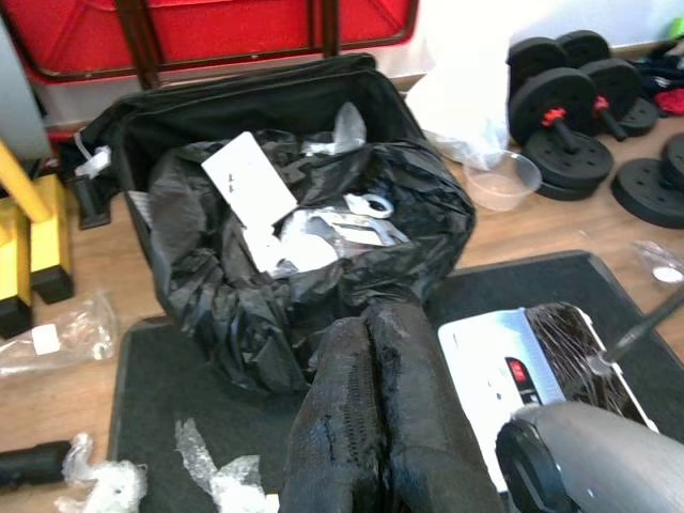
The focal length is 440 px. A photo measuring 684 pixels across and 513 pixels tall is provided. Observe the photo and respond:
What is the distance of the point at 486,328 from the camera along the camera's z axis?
77.8 centimetres

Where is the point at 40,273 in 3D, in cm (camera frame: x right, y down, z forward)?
(-56.2, 2.8, 79.1)

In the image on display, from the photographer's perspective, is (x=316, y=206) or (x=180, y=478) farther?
(x=316, y=206)

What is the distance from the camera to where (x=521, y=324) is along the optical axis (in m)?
0.742

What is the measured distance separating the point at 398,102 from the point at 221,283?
0.442 metres

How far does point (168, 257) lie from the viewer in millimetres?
568

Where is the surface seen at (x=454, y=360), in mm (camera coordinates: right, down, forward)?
(182, 175, 740)

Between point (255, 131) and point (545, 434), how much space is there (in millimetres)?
675

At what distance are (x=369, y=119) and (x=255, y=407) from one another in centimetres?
55.4

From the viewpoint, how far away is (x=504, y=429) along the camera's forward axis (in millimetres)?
423

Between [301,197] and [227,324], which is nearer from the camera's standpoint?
[227,324]

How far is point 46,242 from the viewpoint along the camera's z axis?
2.748 feet

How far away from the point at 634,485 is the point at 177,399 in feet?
2.005

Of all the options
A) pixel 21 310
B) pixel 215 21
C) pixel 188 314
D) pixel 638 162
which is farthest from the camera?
pixel 638 162

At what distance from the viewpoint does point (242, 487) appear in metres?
0.585

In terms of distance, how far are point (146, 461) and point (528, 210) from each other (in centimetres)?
88.9

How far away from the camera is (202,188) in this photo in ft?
2.389

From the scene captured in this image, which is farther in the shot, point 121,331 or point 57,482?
point 121,331

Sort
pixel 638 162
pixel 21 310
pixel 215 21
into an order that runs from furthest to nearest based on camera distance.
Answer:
pixel 638 162, pixel 215 21, pixel 21 310

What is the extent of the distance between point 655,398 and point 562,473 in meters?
0.498

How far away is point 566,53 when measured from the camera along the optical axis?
112.3cm

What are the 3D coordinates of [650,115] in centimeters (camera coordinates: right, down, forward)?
(83.1, -39.0, 119.1)

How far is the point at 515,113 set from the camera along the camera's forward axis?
105.0cm
